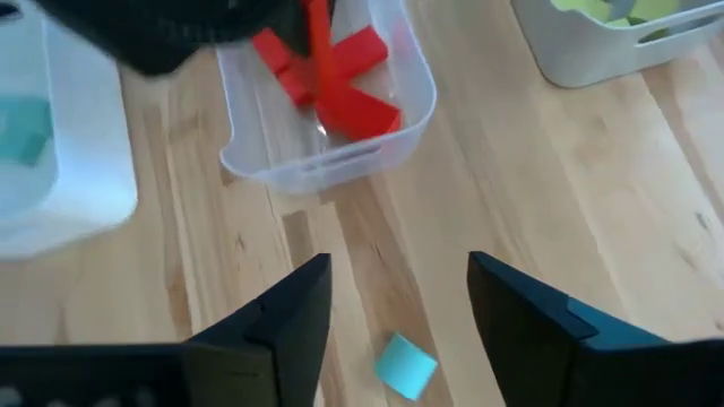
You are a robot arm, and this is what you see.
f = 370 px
Question: If a grasp were aimed at the exact centre of this view, on which side of the gripper would the teal block at (26, 120) be, left or right?
Answer: left

Question: Moving a pointer rightward across the image, is the teal block at (26, 120) reached after the light blue block at (405, 366)?
Answer: no

